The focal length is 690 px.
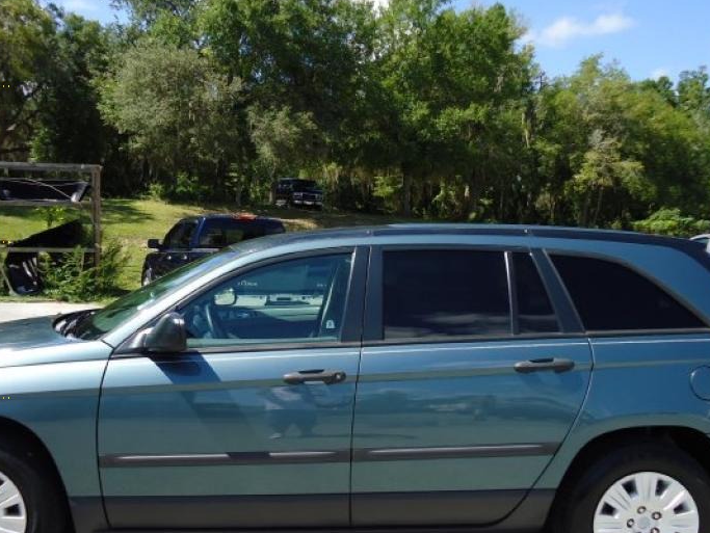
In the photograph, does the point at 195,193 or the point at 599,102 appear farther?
the point at 599,102

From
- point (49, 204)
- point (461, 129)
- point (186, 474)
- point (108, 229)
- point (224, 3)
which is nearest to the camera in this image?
point (186, 474)

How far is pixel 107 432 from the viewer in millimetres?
3158

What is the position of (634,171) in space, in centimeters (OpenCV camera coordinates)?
(1828, -619, 4616)

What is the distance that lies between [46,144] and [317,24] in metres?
20.7

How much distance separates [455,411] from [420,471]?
1.08ft

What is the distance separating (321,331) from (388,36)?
134 ft

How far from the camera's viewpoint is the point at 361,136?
1461 inches

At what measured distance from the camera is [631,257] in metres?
3.71

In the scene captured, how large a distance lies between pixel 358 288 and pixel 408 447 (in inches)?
31.8

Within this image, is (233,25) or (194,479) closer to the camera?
(194,479)

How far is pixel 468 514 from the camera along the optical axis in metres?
3.37

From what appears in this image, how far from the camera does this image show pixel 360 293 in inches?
136

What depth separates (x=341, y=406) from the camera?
10.6 feet

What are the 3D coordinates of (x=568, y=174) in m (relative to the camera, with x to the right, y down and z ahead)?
(15.77, -6.87, 52.05)

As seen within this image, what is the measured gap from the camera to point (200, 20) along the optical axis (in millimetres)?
31623

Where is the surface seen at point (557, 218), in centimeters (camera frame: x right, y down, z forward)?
(1715, -406, 5943)

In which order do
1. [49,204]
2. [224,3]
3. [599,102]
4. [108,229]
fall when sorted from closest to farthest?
1. [49,204]
2. [108,229]
3. [224,3]
4. [599,102]

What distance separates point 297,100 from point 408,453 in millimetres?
30646

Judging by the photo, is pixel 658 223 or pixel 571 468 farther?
pixel 658 223

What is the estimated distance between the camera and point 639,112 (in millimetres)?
48948

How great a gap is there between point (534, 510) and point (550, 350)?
0.79m

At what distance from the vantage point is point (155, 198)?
3460 centimetres
